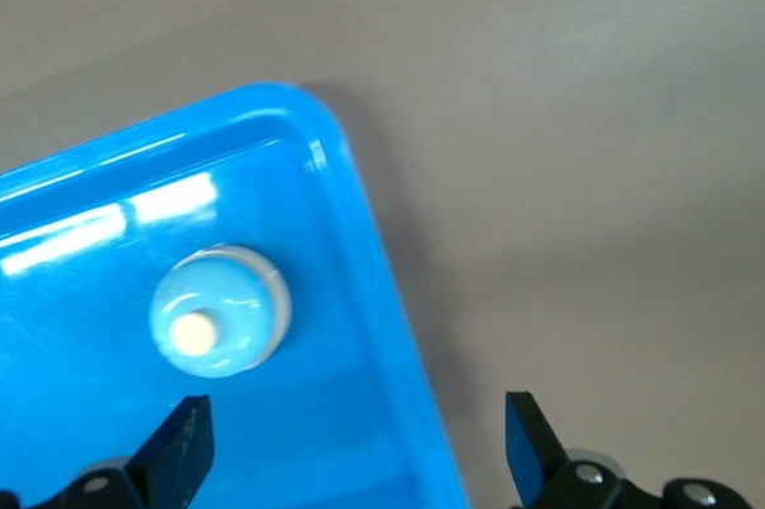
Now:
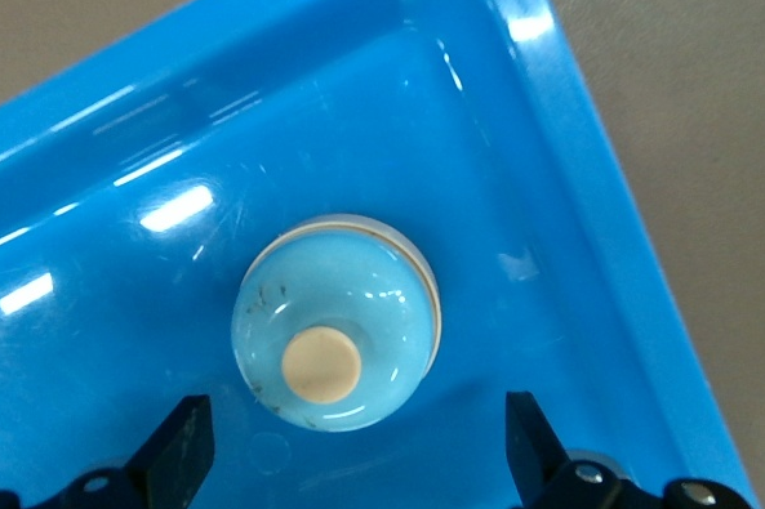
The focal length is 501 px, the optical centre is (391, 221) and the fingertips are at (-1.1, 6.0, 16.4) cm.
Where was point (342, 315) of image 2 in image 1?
[212, 307]
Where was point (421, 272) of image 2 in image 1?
[273, 286]
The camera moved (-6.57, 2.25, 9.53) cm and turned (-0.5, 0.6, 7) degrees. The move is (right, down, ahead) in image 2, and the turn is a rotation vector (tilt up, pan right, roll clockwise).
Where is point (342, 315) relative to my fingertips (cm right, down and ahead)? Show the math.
In image 1: (212, 307)
Lens distortion: small
With the camera's turn undone = (212, 307) rotated by (0.5, -0.6, -7) degrees = (218, 324)
Shift in x = 218 - 342 = -124 px
Pixels from centre = 218 - 391 = -173 px
Depth = (focal length * move right - pixels from centre * move ahead) / shift = (501 * (-6.57) - (-173) * 9.53) / (-124) = (-3291.57 - (-1648.69)) / (-124) = -1642.88 / (-124) = 13.2 cm
Right of the camera = (x - centre x) * depth / focal length = (342 - 391) * 13.2 / 501 = -1.3 cm
Down from the camera = (y - centre y) * depth / focal length = (315 - 221) * 13.2 / 501 = 2.5 cm
Offset = (right, down, depth) - fingertips = (-1.3, 2.5, 13.2) - (-1.1, 6.0, 16.4) = (-0.2, -3.5, -3.2) cm
Between the fingers? no
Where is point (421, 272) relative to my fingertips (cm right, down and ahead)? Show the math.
In image 1: (273, 286)
Lens distortion: small
With the camera's turn undone = (273, 286) rotated by (0.5, -0.6, -7) degrees = (276, 296)
Shift in x = 276 - 421 = -145 px
Pixels from centre = 276 - 391 = -115 px
Depth = (focal length * move right - pixels from centre * move ahead) / shift = (501 * (-6.57) - (-115) * 9.53) / (-145) = (-3291.57 - (-1095.95)) / (-145) = -2195.62 / (-145) = 15.1 cm
Right of the camera = (x - centre x) * depth / focal length = (421 - 391) * 15.1 / 501 = 0.9 cm
Down from the camera = (y - centre y) * depth / focal length = (272 - 221) * 15.1 / 501 = 1.5 cm
Offset = (right, down, depth) - fingertips = (0.9, 1.5, 15.1) - (-1.1, 6.0, 16.4) = (2.0, -4.5, -1.3) cm
Between the fingers? no
